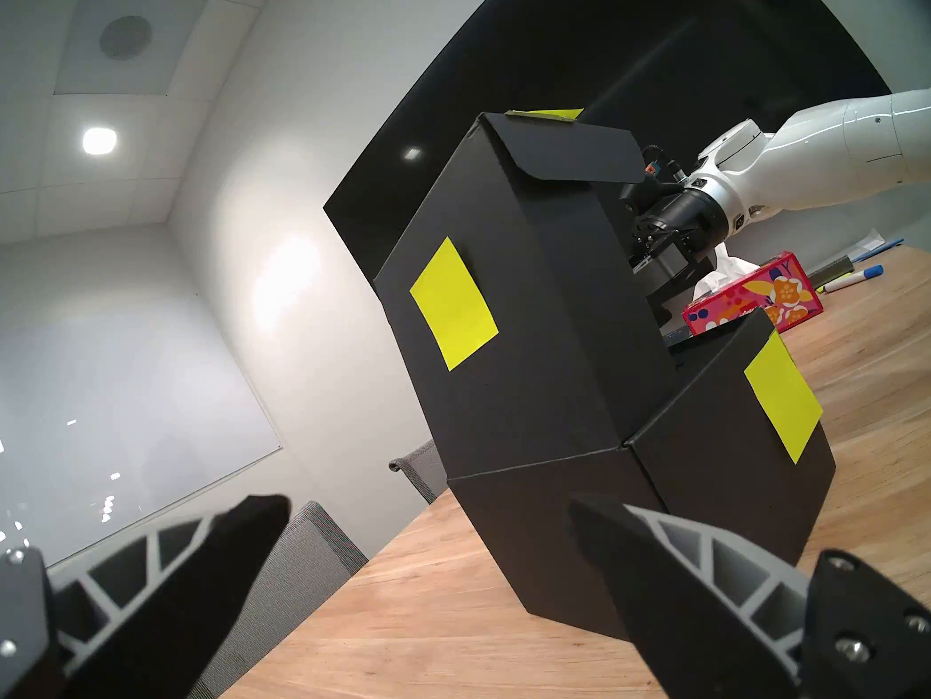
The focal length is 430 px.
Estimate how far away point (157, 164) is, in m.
2.33
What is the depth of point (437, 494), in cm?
123.1
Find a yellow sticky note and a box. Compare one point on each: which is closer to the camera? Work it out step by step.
Yellow sticky note: at (447, 295), depth ≈ 32.8 cm
Box: at (779, 289), depth ≈ 69.7 cm
Compare the depths: 32.8 < 69.7
Answer: yellow sticky note
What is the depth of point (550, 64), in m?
1.12
